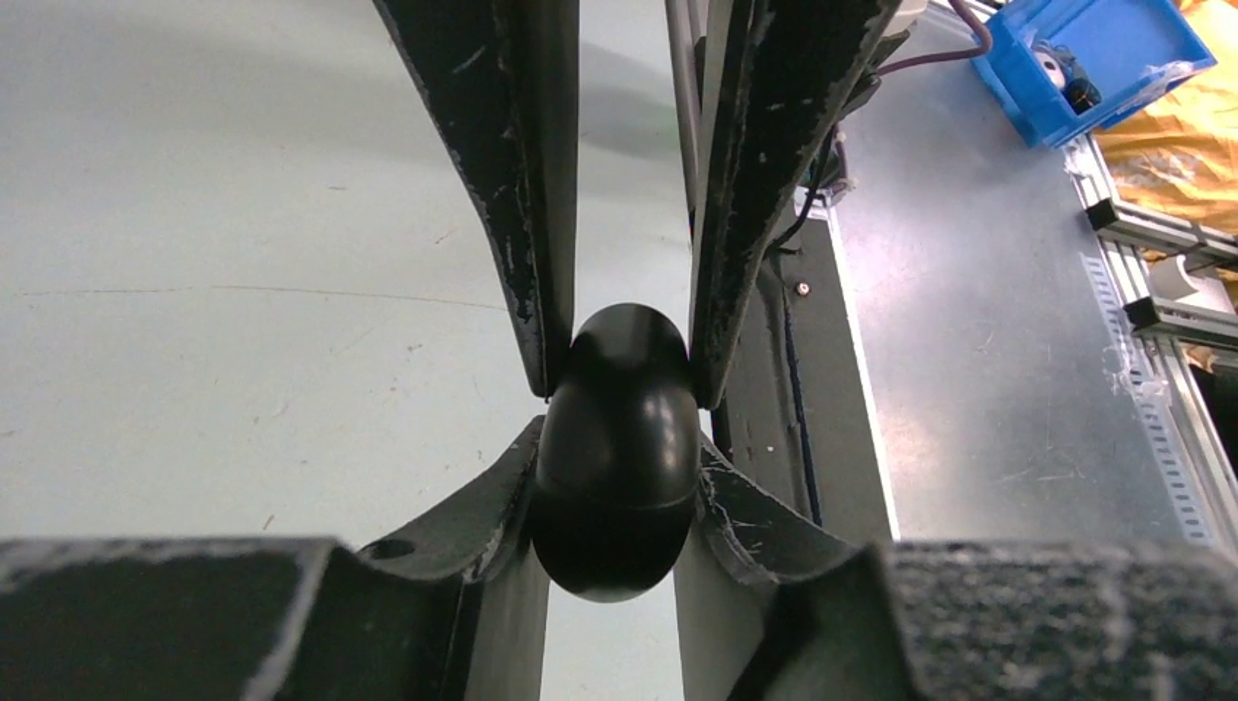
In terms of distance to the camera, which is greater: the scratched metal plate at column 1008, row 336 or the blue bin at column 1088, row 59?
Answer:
Farther: the blue bin
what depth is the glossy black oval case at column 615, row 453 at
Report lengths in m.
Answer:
0.09 m.
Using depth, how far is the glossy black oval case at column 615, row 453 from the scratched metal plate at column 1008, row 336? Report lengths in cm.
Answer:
Around 57 cm.
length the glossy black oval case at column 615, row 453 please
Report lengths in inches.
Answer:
Around 2 in long.
